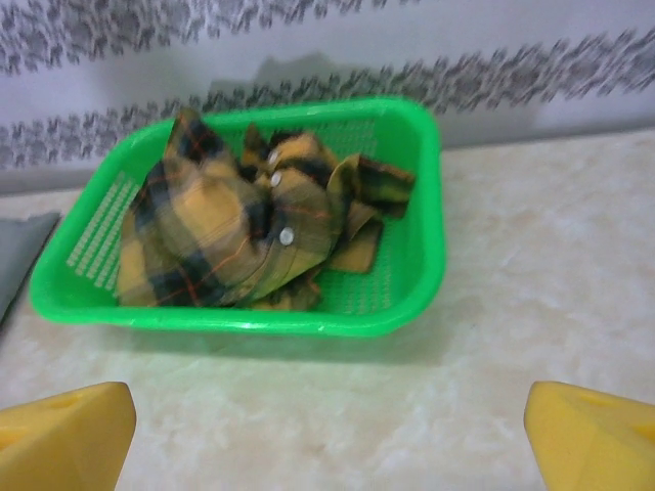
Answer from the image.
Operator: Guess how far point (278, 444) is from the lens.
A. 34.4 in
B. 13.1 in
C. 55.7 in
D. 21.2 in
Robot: B
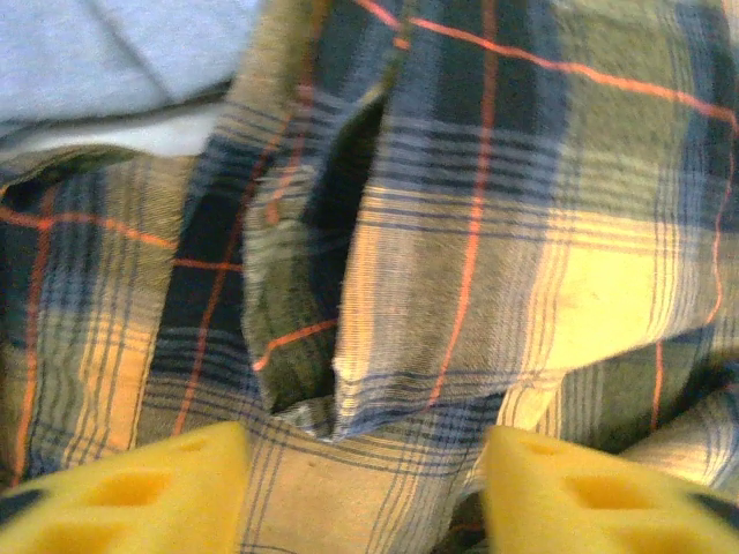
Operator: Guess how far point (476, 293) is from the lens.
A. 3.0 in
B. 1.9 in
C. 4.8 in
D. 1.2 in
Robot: C
